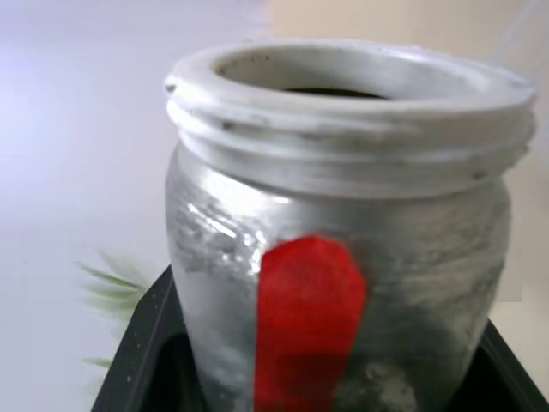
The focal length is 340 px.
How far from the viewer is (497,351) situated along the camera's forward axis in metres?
0.065

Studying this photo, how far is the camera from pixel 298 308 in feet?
0.200

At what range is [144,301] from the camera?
0.066 m

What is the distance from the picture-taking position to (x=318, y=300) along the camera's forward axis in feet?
0.211

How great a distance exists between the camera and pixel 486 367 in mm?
64

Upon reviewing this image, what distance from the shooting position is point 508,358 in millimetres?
64

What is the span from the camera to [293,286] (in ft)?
0.221
